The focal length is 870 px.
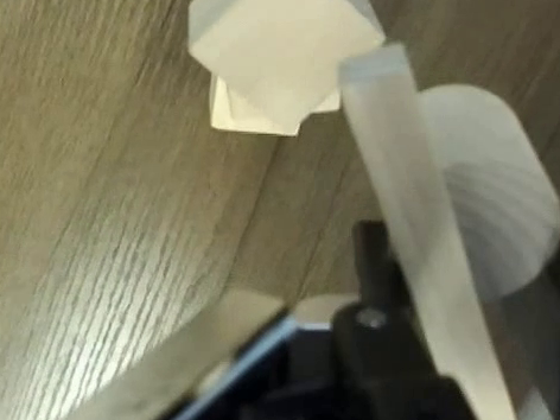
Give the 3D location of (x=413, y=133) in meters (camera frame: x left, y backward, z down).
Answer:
(-0.021, -0.134, -0.012)

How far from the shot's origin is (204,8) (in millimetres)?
188

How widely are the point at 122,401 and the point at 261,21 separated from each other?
91 millimetres

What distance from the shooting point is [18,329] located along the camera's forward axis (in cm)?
36.3

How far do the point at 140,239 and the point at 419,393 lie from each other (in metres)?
0.252

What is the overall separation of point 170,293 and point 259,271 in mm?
38

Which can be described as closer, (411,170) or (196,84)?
(411,170)

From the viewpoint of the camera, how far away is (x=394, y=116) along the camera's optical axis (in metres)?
0.133

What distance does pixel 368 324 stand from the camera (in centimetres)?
12.6

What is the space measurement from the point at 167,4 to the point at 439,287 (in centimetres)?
18.6

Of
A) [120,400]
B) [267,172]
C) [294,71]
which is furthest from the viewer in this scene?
[267,172]

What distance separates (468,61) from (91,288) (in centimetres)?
17.3

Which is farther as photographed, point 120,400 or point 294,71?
point 294,71

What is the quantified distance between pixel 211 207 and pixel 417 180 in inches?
8.24

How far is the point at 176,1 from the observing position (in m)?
0.296

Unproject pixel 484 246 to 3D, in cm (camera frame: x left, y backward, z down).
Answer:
(-3.6, -15.0, 0.6)

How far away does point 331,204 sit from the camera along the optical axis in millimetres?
345

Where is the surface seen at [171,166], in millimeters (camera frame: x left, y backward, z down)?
(41, -329, -16)

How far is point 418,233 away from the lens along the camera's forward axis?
0.140 meters

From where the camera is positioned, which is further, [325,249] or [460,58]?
[325,249]

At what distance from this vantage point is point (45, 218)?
336mm

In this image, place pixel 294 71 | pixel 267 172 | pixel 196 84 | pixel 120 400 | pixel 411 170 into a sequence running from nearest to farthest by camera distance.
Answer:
1. pixel 120 400
2. pixel 411 170
3. pixel 294 71
4. pixel 196 84
5. pixel 267 172

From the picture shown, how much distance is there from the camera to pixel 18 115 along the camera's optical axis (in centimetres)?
31.3
